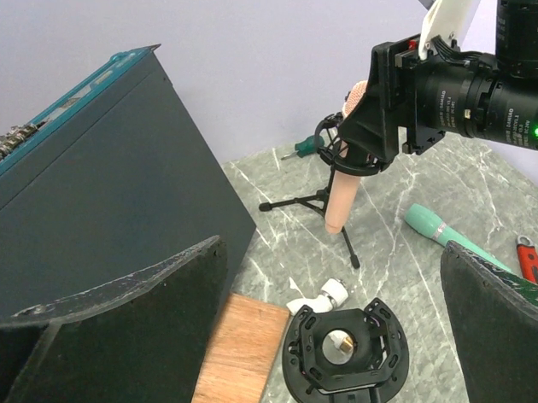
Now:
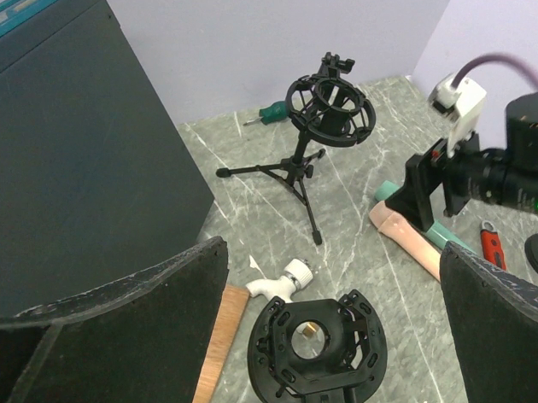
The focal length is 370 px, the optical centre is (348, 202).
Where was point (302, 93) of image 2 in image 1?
[328, 130]
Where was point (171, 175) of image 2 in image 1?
[217, 207]
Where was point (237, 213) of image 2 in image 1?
[277, 239]
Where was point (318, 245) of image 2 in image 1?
[356, 268]
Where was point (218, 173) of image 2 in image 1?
[260, 207]
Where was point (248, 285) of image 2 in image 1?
[289, 304]
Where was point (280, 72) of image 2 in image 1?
[313, 109]
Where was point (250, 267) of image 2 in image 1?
[290, 288]
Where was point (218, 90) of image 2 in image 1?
[257, 130]
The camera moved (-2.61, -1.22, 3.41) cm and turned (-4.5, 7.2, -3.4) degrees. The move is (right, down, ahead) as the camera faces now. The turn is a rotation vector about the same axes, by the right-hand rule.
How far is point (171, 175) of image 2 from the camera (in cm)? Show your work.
In image 1: (217, 207)
Lens distortion: small
Without the rotation = (217, 207) rotated by (4.5, -7.2, 3.4) degrees = (162, 168)
Parallax in x = 162 − 171 = -9 px, too small to triangulate
Depth ≈ 42.4 cm
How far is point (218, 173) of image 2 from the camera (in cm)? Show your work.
In image 1: (260, 207)
Lens distortion: small
Without the rotation = (260, 207) rotated by (4.5, -7.2, 3.4) degrees = (210, 171)
Parallax in x = 210 − 218 = -8 px, too small to triangulate
Depth ≈ 57.9 cm
